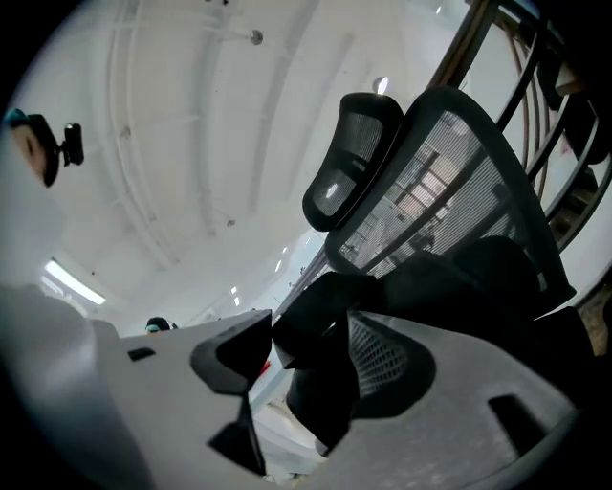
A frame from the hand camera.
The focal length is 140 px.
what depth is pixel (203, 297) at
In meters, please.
Around 3.77 metres.
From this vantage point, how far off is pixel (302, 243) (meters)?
I'd estimate 6.37 metres.
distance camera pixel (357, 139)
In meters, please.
Around 0.29 metres.
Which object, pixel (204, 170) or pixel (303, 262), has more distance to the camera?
The more distant is pixel (303, 262).
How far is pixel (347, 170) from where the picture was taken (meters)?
It's 0.35 metres away.
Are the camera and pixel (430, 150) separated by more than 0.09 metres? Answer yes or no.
Yes
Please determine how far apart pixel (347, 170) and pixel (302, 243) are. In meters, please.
That's roughly 6.04 metres.
